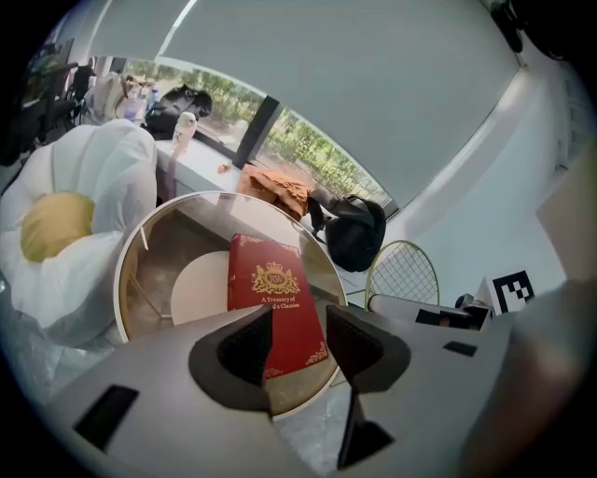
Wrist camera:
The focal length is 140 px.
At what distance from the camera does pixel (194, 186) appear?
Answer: 52.3 cm
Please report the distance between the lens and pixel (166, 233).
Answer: 23.7 cm
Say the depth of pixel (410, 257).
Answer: 60.7 cm
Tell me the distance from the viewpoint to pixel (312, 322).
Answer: 25.2 cm
